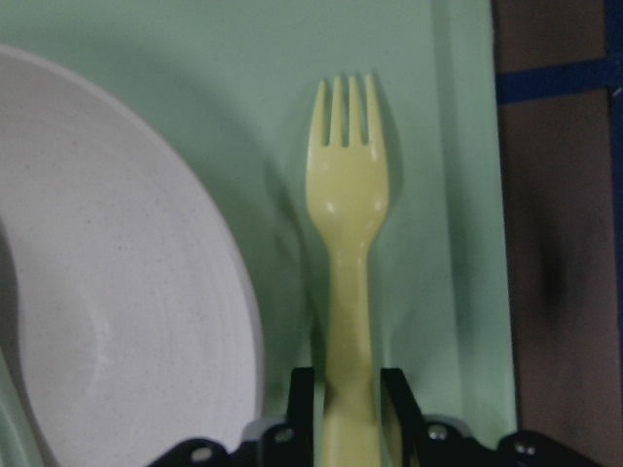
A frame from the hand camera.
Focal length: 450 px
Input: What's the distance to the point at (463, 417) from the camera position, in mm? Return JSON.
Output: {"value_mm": 163}
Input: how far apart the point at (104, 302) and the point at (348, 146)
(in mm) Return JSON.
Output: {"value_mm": 103}
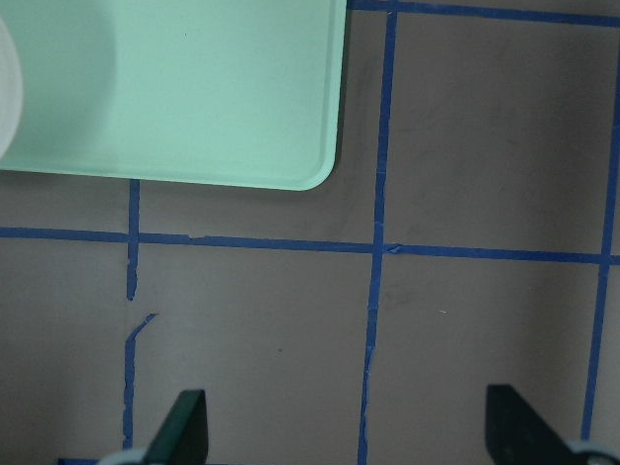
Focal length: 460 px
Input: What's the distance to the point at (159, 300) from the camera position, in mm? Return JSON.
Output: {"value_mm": 462}
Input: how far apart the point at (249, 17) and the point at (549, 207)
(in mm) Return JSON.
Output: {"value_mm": 354}
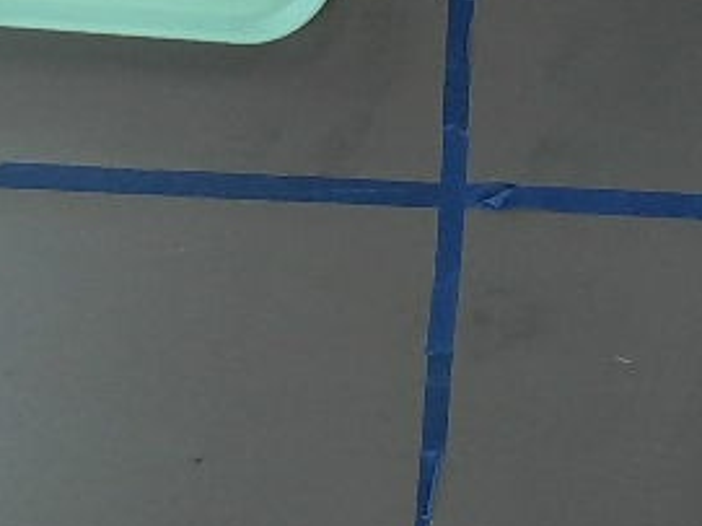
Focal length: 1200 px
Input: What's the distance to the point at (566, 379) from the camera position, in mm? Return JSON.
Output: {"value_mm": 489}
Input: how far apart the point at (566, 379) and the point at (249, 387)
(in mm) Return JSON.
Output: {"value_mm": 125}
